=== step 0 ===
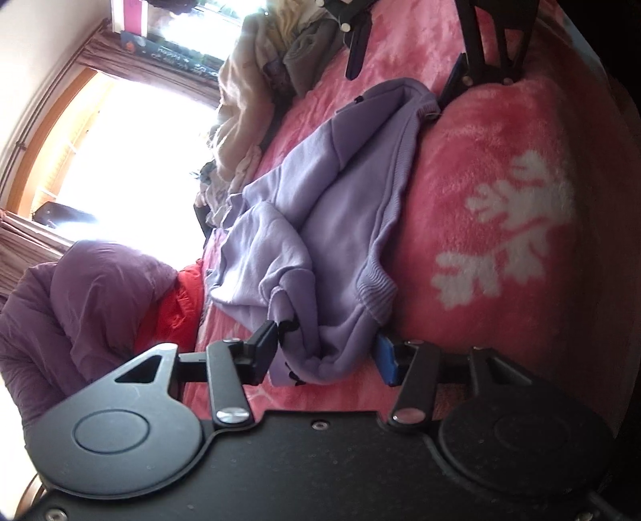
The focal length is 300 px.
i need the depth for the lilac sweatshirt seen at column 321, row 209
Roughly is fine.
25 cm or so.
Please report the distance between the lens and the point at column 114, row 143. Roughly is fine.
I'd say 272 cm.
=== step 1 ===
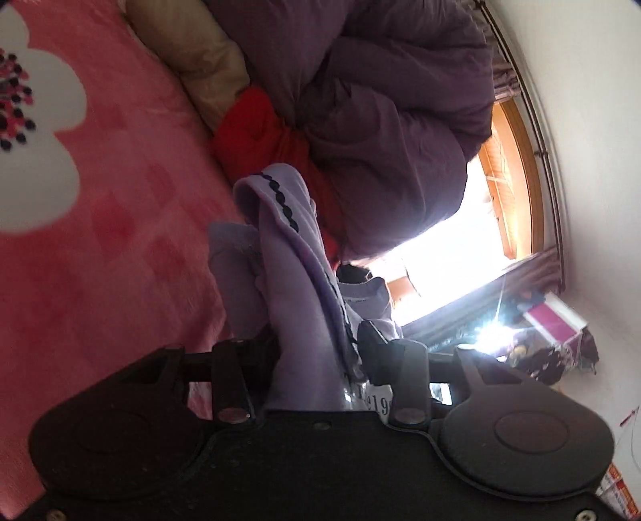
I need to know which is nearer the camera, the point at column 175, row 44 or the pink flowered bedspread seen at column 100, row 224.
The pink flowered bedspread seen at column 100, row 224 is closer to the camera.
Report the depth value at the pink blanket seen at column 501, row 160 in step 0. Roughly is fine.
Around 13 cm.
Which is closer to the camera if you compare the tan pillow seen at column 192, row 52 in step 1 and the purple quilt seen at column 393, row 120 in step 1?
The tan pillow is closest.
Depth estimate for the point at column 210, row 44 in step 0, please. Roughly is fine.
Roughly 172 cm from the viewpoint.
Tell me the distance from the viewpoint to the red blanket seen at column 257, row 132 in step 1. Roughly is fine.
42 cm, roughly.
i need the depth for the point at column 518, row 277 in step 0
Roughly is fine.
11 cm or so.
